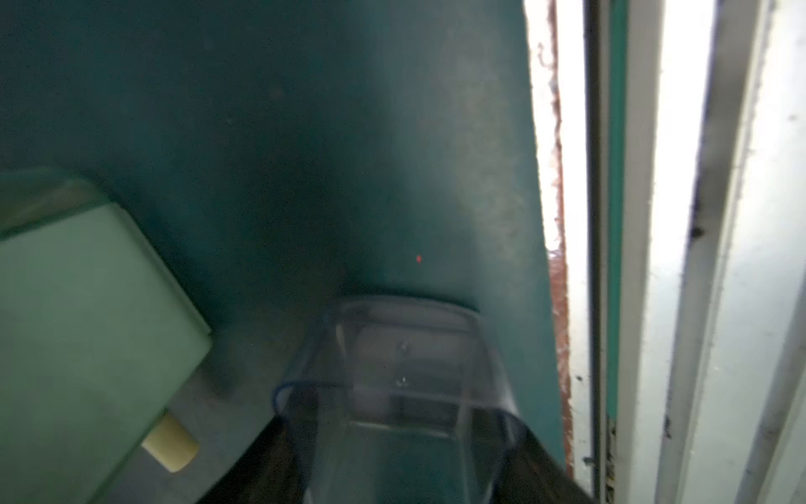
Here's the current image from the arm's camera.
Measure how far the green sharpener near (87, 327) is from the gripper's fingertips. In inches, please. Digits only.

3.3

